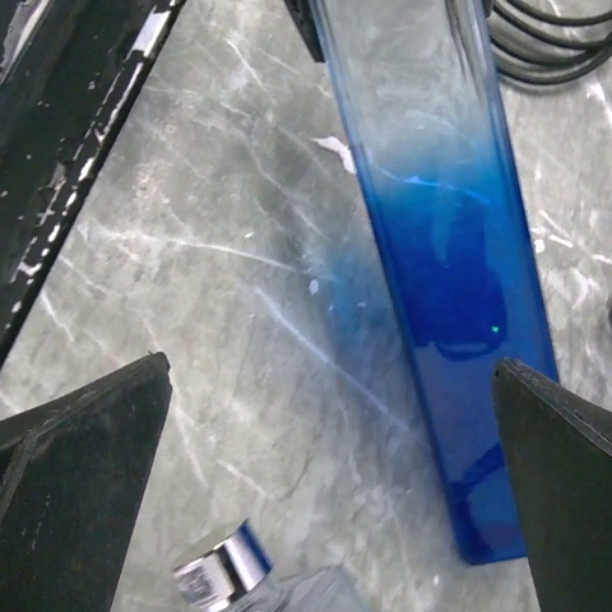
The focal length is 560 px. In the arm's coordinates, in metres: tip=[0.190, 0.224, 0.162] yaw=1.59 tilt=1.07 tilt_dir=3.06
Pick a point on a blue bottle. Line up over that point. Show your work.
Blue bottle: at (407, 47)
Going straight down, the gripper lands at: (290, 391)
Gap right in the image ≈ 0.032 m
Gap up in the image ≈ 0.120 m
Image right, in the arm's axes = (cos(yaw), sin(yaw)) = (cos(1.59), sin(1.59)) = (-0.019, 1.000)
Image up, in the arm's axes = (-sin(yaw), cos(yaw)) = (-1.000, -0.019)
Move = gap right * image right + gap up * image up = 0.032 * (-0.019, 1.000) + 0.120 * (-1.000, -0.019) = (-0.121, 0.030) m
Goal = tip + move = (0.190, 0.224) + (-0.121, 0.030) = (0.069, 0.254) m
Length of the move = sqrt((-0.121)^2 + 0.030^2) = 0.125 m
Lined up before the move (within 0.02 m)? 0.125 >= 0.02, so no
